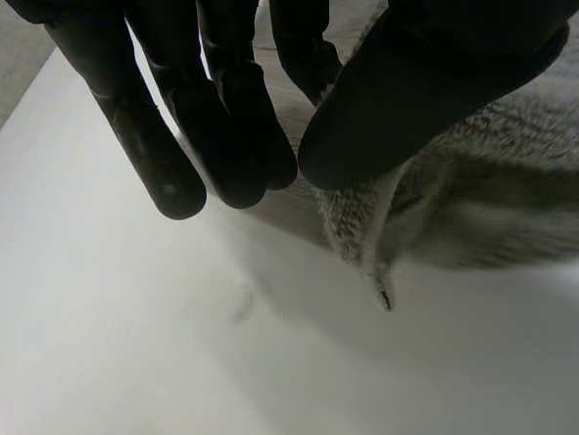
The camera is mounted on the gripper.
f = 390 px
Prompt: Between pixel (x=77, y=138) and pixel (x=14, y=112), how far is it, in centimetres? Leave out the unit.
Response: 21.7

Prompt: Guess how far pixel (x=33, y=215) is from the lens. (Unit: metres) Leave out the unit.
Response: 0.414

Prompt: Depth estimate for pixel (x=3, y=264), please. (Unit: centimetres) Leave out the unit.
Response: 40.7

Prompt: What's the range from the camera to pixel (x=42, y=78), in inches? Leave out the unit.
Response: 21.5

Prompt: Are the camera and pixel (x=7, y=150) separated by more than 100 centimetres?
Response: no

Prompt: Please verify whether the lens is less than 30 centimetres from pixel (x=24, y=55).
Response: no

